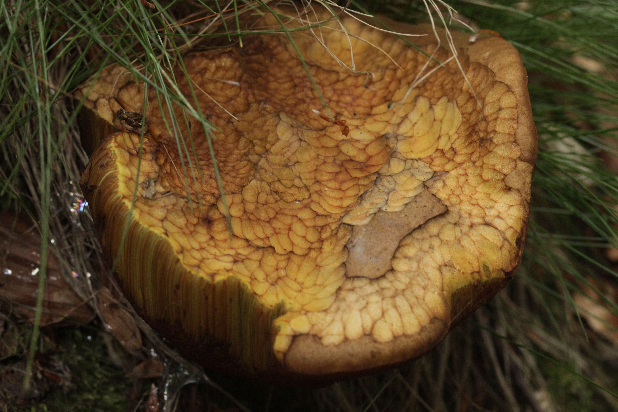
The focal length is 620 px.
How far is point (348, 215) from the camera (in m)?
0.185
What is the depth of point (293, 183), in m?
0.190
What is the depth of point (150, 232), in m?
0.162
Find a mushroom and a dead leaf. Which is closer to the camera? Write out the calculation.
Mushroom: pixel (318, 197), depth ≈ 18.9 cm
Dead leaf: pixel (119, 321), depth ≈ 22.2 cm
Compare the depths: 18.9 < 22.2
Closer to the camera: mushroom
